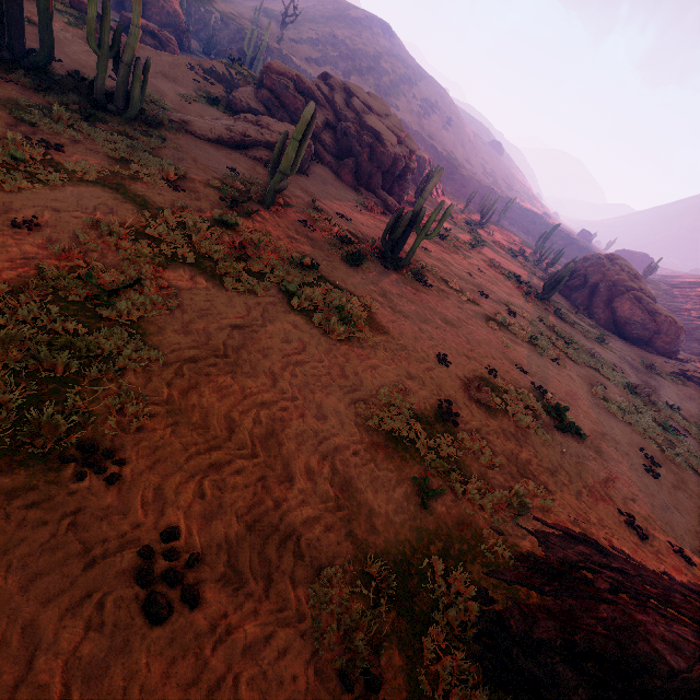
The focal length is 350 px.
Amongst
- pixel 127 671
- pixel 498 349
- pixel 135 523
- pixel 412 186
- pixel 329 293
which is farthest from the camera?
pixel 412 186

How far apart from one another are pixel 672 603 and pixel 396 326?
7.55 metres

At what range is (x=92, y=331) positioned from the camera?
204 inches

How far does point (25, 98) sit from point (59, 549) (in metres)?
12.5

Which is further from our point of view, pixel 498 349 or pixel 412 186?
pixel 412 186

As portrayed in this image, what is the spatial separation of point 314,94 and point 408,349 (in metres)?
20.7

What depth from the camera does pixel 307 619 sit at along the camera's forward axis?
12.3ft

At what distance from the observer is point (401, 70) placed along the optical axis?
68.9 metres

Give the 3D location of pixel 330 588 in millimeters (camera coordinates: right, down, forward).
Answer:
(-223, 2779, 4070)

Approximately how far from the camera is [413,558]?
491 cm

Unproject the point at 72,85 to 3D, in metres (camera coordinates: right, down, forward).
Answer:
(-9.51, -9.06, 12.00)

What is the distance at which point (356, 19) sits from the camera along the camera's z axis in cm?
7144

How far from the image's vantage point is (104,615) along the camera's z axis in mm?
3053

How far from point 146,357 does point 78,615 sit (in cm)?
320

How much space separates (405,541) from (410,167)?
25.6 meters

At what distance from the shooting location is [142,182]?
921cm

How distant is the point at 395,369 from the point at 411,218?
793 centimetres

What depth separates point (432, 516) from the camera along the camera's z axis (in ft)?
18.4

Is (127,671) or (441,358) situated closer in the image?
(127,671)

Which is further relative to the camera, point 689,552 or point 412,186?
point 412,186

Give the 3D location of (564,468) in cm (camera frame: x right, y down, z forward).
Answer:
(539, 297, 877)

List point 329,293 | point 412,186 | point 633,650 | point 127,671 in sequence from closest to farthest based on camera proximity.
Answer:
point 127,671 < point 633,650 < point 329,293 < point 412,186

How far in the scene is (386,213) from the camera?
2123cm
